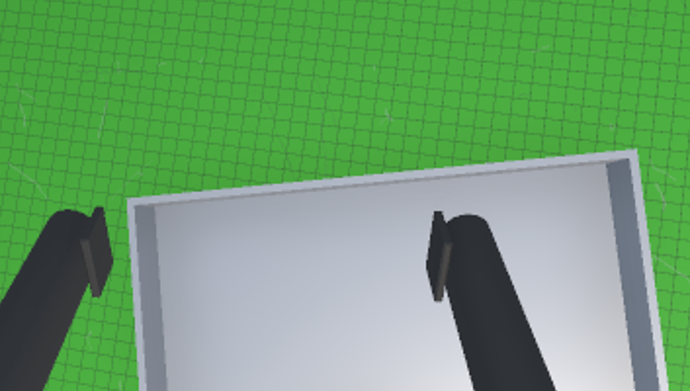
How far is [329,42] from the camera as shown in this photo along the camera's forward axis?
37.1 cm

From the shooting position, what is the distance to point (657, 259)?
0.358 metres

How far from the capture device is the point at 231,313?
364 millimetres

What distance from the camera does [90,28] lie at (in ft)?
1.237

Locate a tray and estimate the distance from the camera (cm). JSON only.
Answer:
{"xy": [372, 337], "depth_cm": 36.0}

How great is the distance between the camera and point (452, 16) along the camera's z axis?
14.49 inches

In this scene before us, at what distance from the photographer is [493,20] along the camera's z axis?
36.7 cm

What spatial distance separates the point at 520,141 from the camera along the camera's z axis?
0.364 metres
